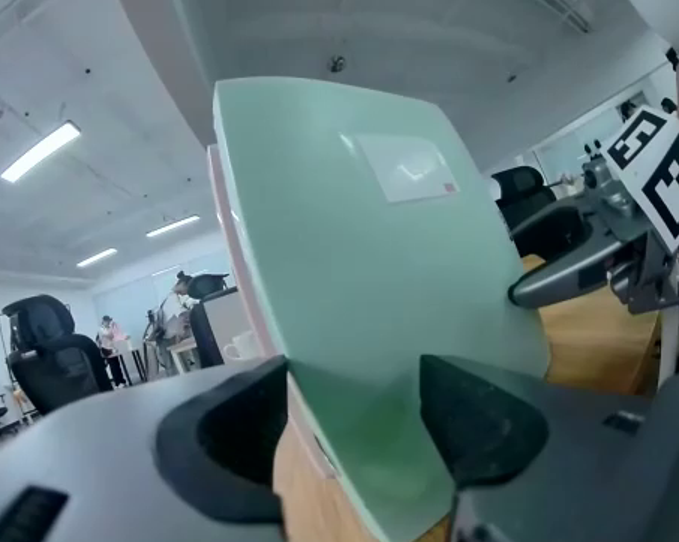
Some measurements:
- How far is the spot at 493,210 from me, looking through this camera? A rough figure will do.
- 18 cm.
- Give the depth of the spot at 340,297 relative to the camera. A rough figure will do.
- 10 cm.
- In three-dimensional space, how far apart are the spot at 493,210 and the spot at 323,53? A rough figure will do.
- 326 cm.
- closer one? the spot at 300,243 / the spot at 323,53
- The spot at 300,243.
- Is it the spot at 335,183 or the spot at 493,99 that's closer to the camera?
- The spot at 335,183.
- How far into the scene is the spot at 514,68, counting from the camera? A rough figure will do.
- 251 cm.
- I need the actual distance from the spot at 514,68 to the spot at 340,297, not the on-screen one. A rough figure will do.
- 556 cm.
